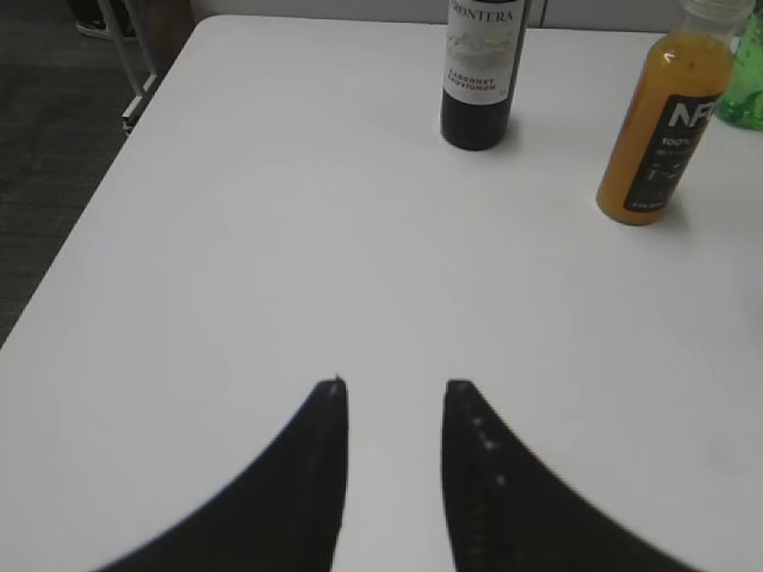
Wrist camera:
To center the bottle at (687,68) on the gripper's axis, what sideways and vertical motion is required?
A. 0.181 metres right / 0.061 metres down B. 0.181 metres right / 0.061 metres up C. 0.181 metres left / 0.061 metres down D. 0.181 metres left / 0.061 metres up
B.
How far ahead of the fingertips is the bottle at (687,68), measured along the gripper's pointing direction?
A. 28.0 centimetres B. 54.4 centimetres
A.
